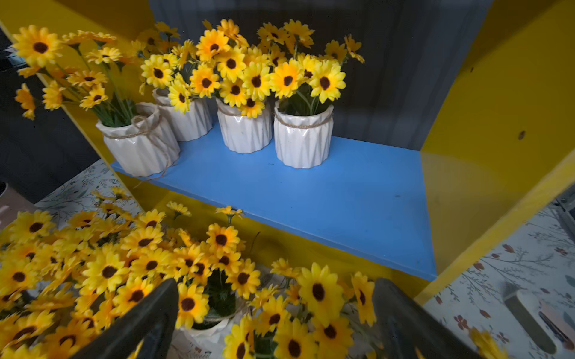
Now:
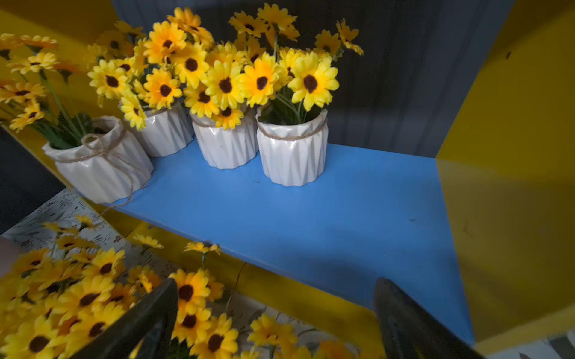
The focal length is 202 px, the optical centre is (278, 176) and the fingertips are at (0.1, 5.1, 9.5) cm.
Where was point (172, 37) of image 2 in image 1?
[219, 41]
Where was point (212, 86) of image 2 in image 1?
[247, 82]
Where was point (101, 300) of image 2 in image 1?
[155, 243]
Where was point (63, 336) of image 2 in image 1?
[127, 268]
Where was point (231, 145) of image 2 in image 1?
[251, 132]
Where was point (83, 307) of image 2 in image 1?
[142, 246]
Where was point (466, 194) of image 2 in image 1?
[439, 176]
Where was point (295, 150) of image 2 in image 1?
[307, 137]
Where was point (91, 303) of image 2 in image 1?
[147, 244]
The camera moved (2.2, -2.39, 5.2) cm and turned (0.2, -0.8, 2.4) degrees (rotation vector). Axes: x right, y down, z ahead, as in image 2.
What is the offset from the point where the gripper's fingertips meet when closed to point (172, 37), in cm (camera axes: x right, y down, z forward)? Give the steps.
In image 1: (219, 41)
Lens distortion: small
Corrected for the turn = (219, 41) rotated by (-0.2, 0.8, -2.4) degrees = (217, 45)
Disparity in x = 217 - 172 = 45 px
Pixels from centre = 217 - 278 = -61 px
Depth = (focal length × move right - pixels from centre × move ahead) / disparity = (202 × 2.2 - (-61) × 5.2) / 45 = (444.4 - (-317.2)) / 45 = 761.6 / 45 = 16.9 cm
Right of the camera ≈ -8.9 cm
Down from the camera ≈ -10.9 cm
From the fingertips = (right, down, depth) - fingertips = (-8.9, -10.9, 16.9) - (0.1, 5.1, 9.5) = (-9.0, -16.0, 7.4) cm
If I closed now, would that point be between the fingertips? no
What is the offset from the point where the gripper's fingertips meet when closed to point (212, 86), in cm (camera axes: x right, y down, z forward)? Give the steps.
In image 1: (247, 82)
Lens distortion: small
Corrected for the turn = (247, 82) rotated by (-0.2, 0.8, -2.4) degrees = (246, 84)
Disparity in x = 246 - 212 = 34 px
Pixels from centre = 246 - 278 = -32 px
Depth = (focal length × move right - pixels from centre × move ahead) / disparity = (202 × 2.2 - (-32) × 5.2) / 34 = (444.4 - (-166.4)) / 34 = 610.8 / 34 = 18.0 cm
Right of the camera ≈ -5.9 cm
Down from the camera ≈ -7.4 cm
From the fingertips = (right, down, depth) - fingertips = (-5.9, -7.4, 18.0) - (0.1, 5.1, 9.5) = (-6.0, -12.5, 8.5) cm
If I closed now, would that point be between the fingertips? no
